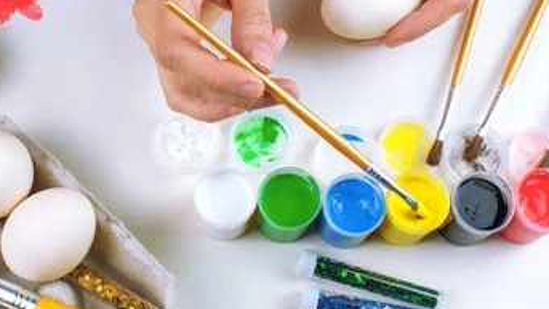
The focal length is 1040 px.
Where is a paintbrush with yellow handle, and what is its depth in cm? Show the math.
Location: (298, 109)
Edge pixels: (167, 0), (426, 215)
Apparent size = √((426 − 167)² + (215 − 0)²) = 337 px
Physical size ≈ 17.7 cm
Distance = focal length × physical size / apparent size = 1040 × 17.7 / 337 = 54.6 cm
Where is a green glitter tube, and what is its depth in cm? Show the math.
Location: (367, 280)
Edge pixels: (300, 261), (439, 301)
Apparent size = √((439 − 300)² + (301 − 261)²) = 145 px
Physical size ≈ 8.5 cm
Distance = focal length × physical size / apparent size = 1040 × 8.5 / 145 = 61.0 cm
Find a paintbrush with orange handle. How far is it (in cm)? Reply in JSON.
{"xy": [527, 36], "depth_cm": 65.8}
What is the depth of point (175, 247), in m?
0.621
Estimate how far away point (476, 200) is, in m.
0.608
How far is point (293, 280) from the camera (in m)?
0.613
